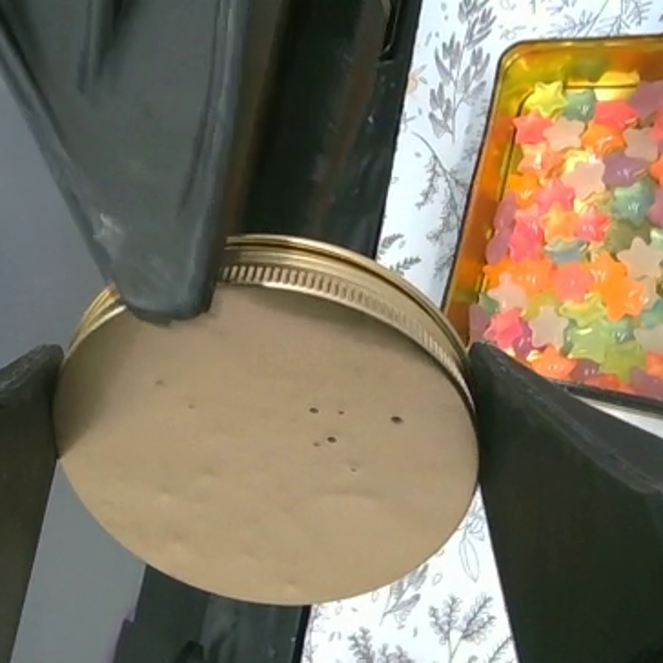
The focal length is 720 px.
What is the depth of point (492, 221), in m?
0.391
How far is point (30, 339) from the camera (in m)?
0.595
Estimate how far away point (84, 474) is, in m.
0.136
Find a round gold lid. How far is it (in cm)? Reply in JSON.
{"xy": [272, 447], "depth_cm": 12.6}
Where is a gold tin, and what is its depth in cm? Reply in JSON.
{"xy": [609, 68], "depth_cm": 36.7}
